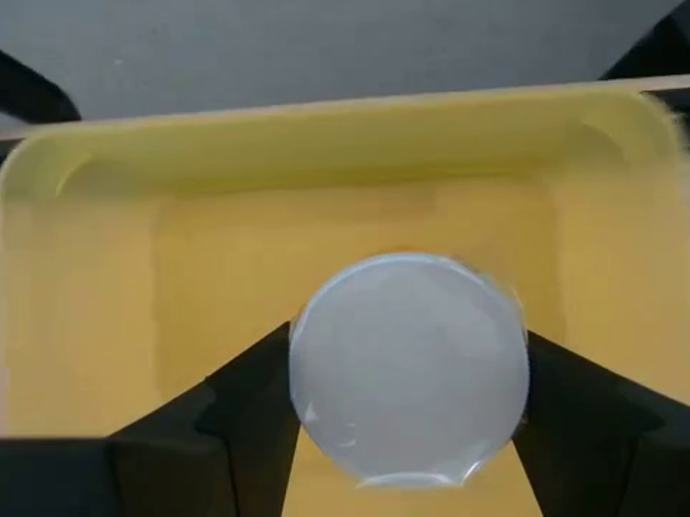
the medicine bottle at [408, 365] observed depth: 8.3 centimetres
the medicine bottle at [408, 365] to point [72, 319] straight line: 14.0 centimetres
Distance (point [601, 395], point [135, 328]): 17.6 centimetres
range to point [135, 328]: 19.3 centimetres
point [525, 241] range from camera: 17.8 centimetres
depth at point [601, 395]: 6.7 centimetres
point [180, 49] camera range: 23.2 centimetres
